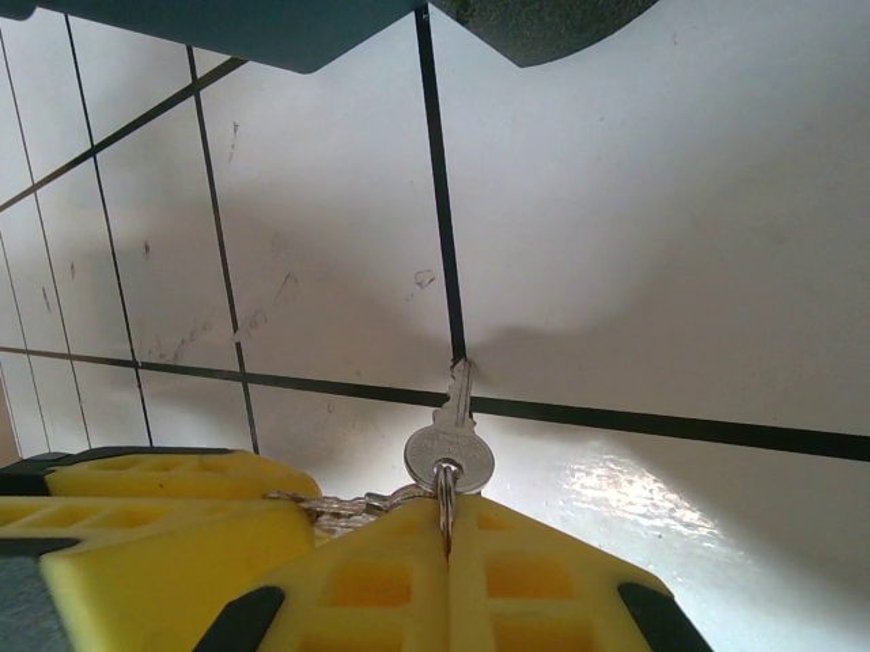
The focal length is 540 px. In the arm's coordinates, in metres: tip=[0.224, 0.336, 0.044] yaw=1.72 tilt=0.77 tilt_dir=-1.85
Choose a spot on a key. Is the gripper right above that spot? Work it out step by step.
Key: pixel (449, 440)
Where the gripper would land: (541, 469)
Error right in the image ≈ -0.006 m
Error up in the image ≈ 0.012 m
Image right, in the arm's axes = (cos(yaw), sin(yaw)) = (cos(1.72), sin(1.72)) = (-0.149, 0.989)
Image up, in the arm's axes = (-sin(yaw), cos(yaw)) = (-0.989, -0.149)
Move = error right × image right + error up × image up = -0.006 × (-0.149, 0.989) + 0.012 × (-0.989, -0.149) = (-0.011, -0.008) m
Goal = tip + move = (0.224, 0.336) + (-0.011, -0.008) = (0.213, 0.328) m
Length of the move = √((-0.011)² + (-0.008)²) = 0.014 m
Lined up (within 0.02 m)? 0.014 < 0.02, so yes
